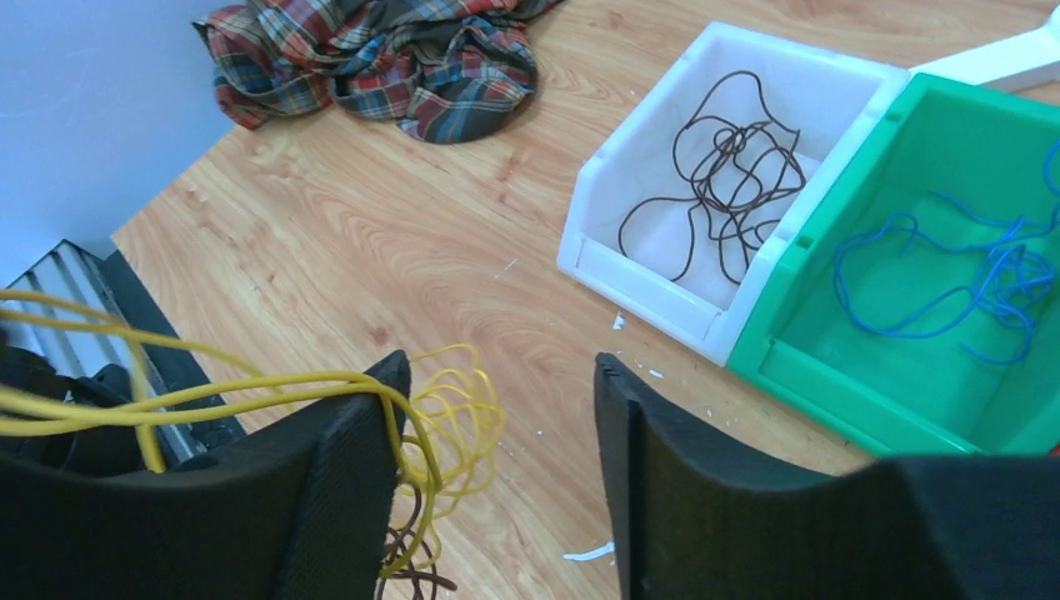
Longest visible extent of the white plastic bin (inches)? No need to be exact. Answer: 7 in
